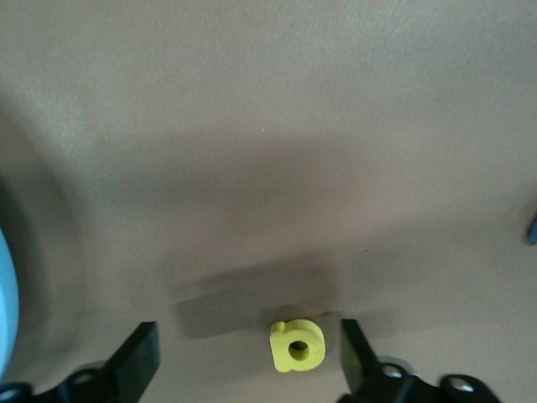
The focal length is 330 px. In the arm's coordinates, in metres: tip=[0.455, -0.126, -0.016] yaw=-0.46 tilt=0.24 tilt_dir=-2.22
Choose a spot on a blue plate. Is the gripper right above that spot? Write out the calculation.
Blue plate: at (8, 280)
Going straight down, the gripper lands at: (250, 328)
Offset right in the image: about -0.089 m
Offset up in the image: about 0.046 m
Image right, in the arm's axes = (cos(yaw), sin(yaw)) = (cos(-0.46), sin(-0.46)) = (0.896, -0.444)
Image up, in the arm's axes = (-sin(yaw), cos(yaw)) = (0.444, 0.896)
Move = offset right * image right + offset up * image up = -0.089 * (0.896, -0.444) + 0.046 * (0.444, 0.896) = (-0.059, 0.081) m
New position = tip + move = (0.455, -0.126) + (-0.059, 0.081) = (0.396, -0.045) m
Distance to move = sqrt((-0.059)^2 + 0.081^2) = 0.100 m
Lined up (within 0.02 m)? 0.100 >= 0.02, so no
